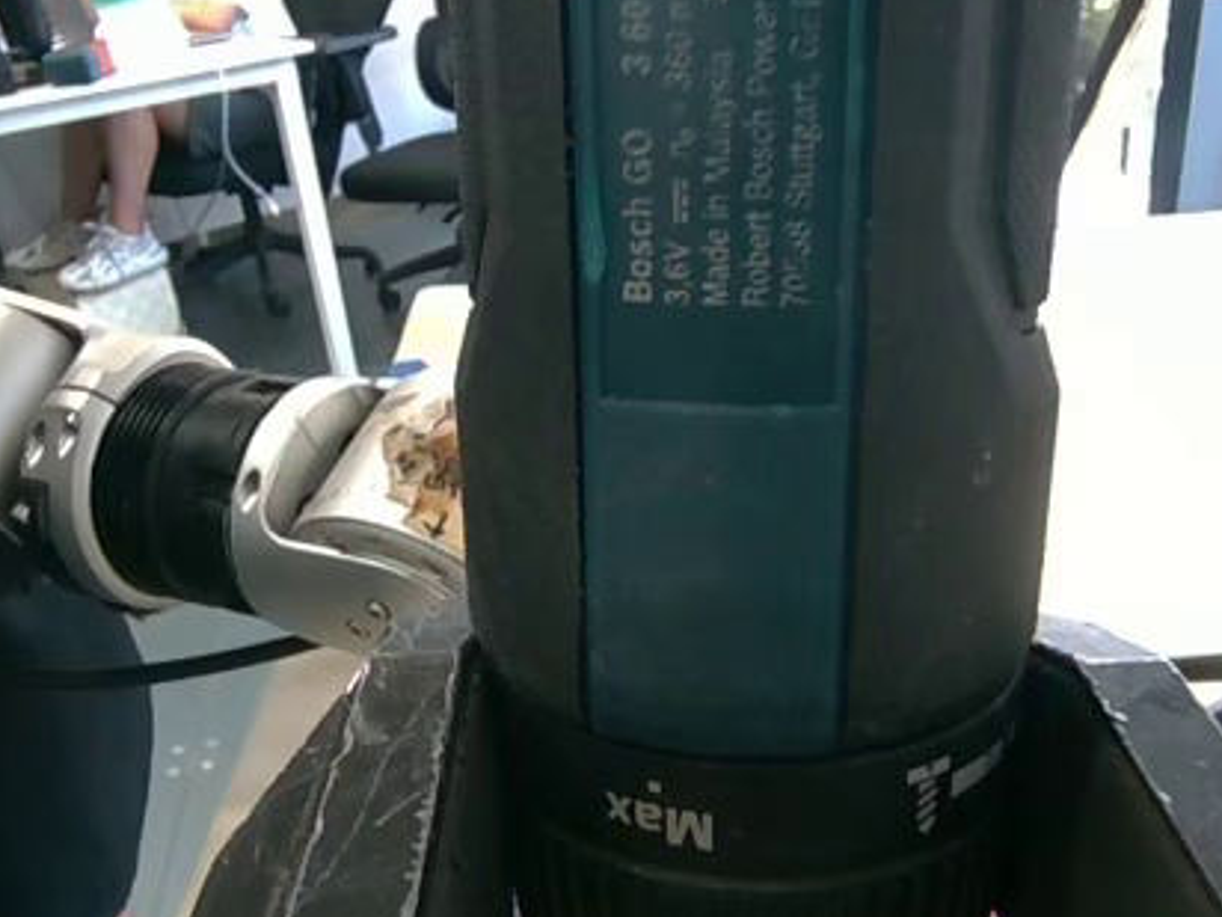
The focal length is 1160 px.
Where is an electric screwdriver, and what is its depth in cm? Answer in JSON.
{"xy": [766, 25], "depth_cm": 5.8}
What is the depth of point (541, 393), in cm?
6.6
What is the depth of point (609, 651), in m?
0.070
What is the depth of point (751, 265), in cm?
6.1
